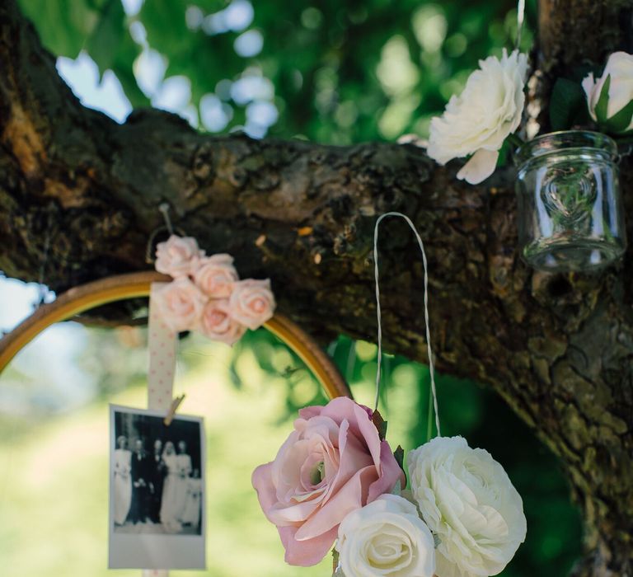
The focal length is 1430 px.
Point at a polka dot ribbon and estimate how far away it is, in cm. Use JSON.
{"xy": [159, 357], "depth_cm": 82.6}
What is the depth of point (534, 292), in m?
0.79
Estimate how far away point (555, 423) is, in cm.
79.1
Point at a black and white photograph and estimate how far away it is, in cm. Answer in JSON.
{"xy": [157, 490], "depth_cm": 79.4}
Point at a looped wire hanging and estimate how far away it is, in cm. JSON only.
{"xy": [426, 312], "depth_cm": 67.2}
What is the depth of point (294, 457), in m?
0.63
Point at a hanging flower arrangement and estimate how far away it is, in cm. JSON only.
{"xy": [208, 293], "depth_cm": 81.0}
